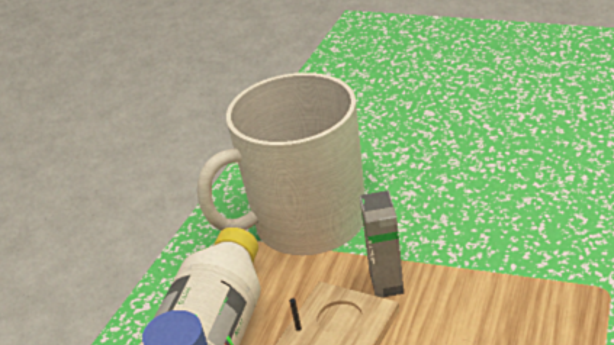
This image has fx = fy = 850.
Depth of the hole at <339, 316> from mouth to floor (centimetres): 0.4
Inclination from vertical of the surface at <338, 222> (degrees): 2
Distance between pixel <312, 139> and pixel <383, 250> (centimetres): 8.6
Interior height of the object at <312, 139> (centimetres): 9.7
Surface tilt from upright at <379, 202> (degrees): 90
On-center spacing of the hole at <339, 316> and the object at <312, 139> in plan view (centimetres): 11.8
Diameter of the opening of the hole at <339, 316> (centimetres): 3.0
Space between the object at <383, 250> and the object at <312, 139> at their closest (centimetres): 3.4
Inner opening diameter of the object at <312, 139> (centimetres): 8.5
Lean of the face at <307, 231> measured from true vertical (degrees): 2
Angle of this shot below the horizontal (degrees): 36
